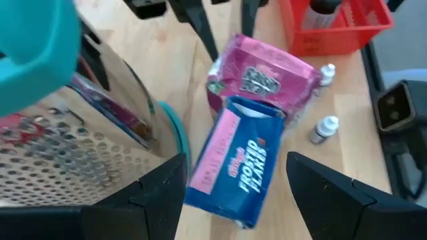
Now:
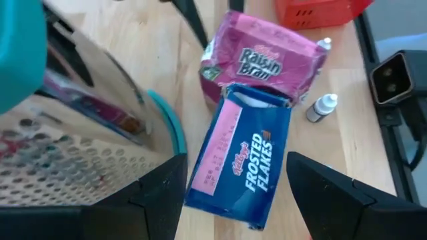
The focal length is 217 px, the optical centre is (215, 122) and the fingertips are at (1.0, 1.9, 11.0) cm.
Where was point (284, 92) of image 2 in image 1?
[280, 108]
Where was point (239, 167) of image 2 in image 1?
[235, 169]
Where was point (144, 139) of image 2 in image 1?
[152, 144]
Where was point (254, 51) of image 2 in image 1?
[256, 69]
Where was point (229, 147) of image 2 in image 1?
[226, 152]
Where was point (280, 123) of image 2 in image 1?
[274, 131]
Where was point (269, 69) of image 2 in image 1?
[269, 87]
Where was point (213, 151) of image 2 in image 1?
[212, 154]
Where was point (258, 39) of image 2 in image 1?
[260, 60]
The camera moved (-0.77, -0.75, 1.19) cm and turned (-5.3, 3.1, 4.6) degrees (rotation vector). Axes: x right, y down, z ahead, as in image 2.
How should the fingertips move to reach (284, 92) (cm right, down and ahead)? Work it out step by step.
In image 1: (280, 108)
Lens distortion: small
With the camera's turn undone = (280, 108) rotated by (5.3, -3.1, -4.6) degrees = (266, 83)
Shift in x = 266 − 284 = -18 px
Pixels from centre = 266 − 215 = 51 px
Depth = (focal length × move right − pixels from centre × move ahead) / shift = (217 × (-0.77) − 51 × 1.19) / (-18) = (-167.09 − 60.69) / (-18) = -227.78 / (-18) = 12.7 cm
Right of the camera = (x − centre x) × depth / focal length = (284 − 215) × 12.7 / 217 = 4.0 cm
Down from the camera = (y − centre y) × depth / focal length = (92 − 122) × 12.7 / 217 = -1.8 cm
From the fingertips = (right, down, depth) − fingertips = (4.0, -1.8, 12.7) − (1.0, 1.9, 11.0) = (3.0, -3.7, 1.7) cm
Between the fingers? no
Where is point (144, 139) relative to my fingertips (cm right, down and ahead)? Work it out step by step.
In image 1: (152, 144)
Lens distortion: small
With the camera's turn undone = (152, 144) rotated by (5.3, -3.1, -4.6) degrees = (141, 130)
Shift in y = 130 − 139 = -9 px, too small to triangulate
Depth ≈ 16.0 cm
Right of the camera = (x − centre x) × depth / focal length = (144 − 215) × 16.0 / 217 = -5.2 cm
Down from the camera = (y − centre y) × depth / focal length = (139 − 122) × 16.0 / 217 = 1.3 cm
From the fingertips = (right, down, depth) − fingertips = (-5.2, 1.3, 16.0) − (1.0, 1.9, 11.0) = (-6.2, -0.6, 5.0) cm
Between the fingers? no
